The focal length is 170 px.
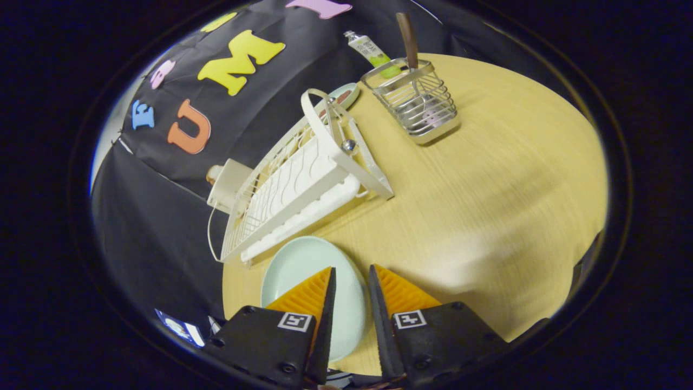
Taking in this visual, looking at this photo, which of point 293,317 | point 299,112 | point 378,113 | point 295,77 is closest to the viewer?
point 293,317

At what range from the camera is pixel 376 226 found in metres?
0.199

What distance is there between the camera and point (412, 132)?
195 millimetres

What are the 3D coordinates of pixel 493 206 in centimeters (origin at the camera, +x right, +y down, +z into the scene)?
(12.9, 0.7, 11.9)

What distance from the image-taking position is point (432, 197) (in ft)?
0.555

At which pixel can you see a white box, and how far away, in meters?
(230, 181), 0.507 meters

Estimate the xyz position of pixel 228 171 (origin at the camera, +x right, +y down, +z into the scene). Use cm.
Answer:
(-45.1, -11.5, 51.7)

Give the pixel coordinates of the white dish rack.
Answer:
(303,184)

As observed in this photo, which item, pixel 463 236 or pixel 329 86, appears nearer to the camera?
pixel 463 236

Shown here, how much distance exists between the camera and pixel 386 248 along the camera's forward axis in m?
0.175

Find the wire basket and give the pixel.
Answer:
(414, 100)

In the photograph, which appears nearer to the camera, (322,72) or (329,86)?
(322,72)

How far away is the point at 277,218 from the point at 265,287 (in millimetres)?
159

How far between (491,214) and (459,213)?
0.111 ft

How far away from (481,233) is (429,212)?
0.060 meters

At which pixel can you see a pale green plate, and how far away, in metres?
(303, 265), 0.231 metres

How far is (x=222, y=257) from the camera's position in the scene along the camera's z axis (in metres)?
0.310

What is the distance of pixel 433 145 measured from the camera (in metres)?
0.197

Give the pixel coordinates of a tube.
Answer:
(368, 49)

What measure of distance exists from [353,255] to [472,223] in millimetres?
137

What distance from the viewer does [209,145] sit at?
63.5cm

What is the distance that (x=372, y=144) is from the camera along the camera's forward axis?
11.05 inches

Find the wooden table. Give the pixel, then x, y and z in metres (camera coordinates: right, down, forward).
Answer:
[487,189], at (0.131, -0.011, 0.130)
